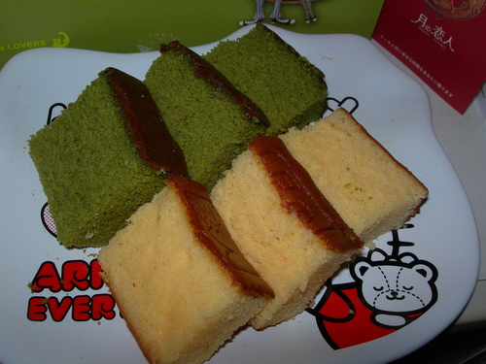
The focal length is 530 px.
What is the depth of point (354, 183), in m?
0.246
